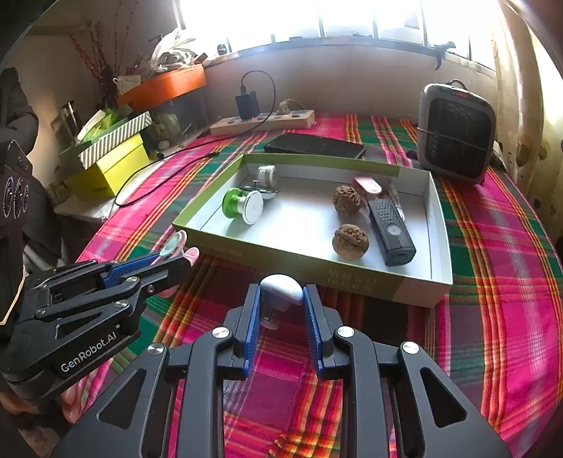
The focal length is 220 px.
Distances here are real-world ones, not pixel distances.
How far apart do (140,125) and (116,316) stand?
1.727 ft

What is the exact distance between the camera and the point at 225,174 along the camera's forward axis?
25.8 centimetres

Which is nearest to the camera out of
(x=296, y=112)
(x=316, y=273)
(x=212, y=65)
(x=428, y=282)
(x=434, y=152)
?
(x=428, y=282)

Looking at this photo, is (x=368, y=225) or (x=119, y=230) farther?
(x=119, y=230)

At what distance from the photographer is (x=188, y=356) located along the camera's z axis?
6.9 cm

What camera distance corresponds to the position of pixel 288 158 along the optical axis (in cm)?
26.2

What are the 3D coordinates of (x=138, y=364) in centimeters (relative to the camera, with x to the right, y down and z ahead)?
(-5.1, 4.6, 5.6)

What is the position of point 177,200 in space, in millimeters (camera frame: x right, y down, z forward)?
(-157, -56, 303)

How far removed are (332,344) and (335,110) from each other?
1.946 feet

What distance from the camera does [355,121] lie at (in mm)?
437

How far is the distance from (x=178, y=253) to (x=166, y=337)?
8.0 centimetres

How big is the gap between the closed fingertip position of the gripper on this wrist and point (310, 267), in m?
0.032

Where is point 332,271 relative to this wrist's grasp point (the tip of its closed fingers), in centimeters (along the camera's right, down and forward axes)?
(3.5, -1.3, 1.5)

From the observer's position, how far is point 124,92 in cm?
40.6

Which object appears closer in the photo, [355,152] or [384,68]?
[355,152]

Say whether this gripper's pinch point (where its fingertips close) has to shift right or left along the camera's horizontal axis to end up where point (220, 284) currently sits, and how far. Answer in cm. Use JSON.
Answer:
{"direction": "left", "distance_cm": 5.4}

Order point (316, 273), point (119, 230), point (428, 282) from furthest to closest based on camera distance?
point (119, 230)
point (316, 273)
point (428, 282)

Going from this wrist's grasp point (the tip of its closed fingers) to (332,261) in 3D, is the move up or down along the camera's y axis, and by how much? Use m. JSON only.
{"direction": "up", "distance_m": 0.021}

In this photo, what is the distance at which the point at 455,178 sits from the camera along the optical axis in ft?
0.746

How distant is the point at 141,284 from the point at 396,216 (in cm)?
20.2

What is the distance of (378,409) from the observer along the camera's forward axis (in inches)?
1.64

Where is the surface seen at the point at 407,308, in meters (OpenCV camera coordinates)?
(0.099, 0.056, 0.140)

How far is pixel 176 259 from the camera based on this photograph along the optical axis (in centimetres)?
13.5

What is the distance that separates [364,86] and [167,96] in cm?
51.3

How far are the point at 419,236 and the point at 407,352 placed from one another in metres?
0.154

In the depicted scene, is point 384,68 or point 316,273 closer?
point 316,273

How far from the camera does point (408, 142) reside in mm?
338
